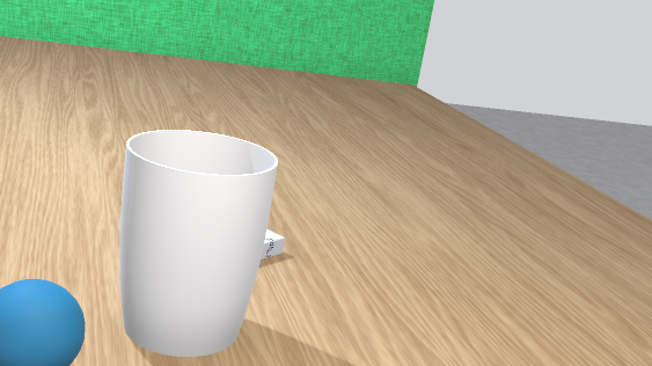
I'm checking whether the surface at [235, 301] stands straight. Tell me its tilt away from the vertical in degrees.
6 degrees

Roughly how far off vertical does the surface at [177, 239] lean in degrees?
2 degrees

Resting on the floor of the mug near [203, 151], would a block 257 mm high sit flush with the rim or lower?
No

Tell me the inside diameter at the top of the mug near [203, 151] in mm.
89 mm

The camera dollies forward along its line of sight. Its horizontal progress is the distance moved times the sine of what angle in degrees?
73 degrees

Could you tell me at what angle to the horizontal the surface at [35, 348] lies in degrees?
79 degrees

